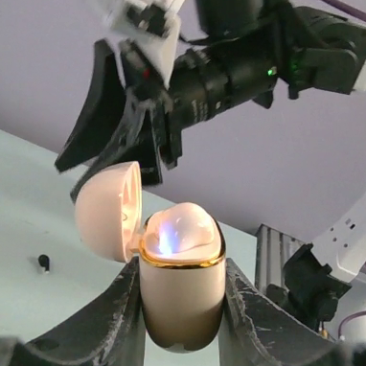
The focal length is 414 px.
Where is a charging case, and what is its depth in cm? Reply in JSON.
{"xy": [182, 300], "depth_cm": 9.9}
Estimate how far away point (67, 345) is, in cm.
7.4
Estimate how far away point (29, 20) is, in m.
0.802
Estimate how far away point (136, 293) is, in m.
0.112
